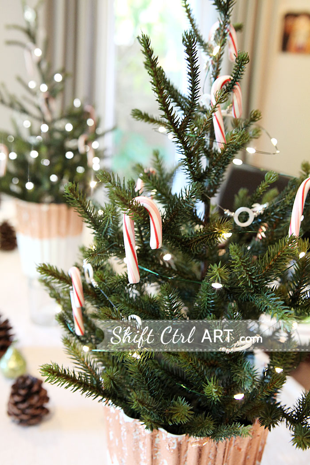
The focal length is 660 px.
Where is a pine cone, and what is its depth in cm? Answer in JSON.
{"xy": [27, 401], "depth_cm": 71.3}
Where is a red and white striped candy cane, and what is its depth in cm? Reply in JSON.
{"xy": [131, 236], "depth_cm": 54.9}
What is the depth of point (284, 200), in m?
0.612
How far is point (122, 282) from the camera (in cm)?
58.9
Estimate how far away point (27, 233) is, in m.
0.948
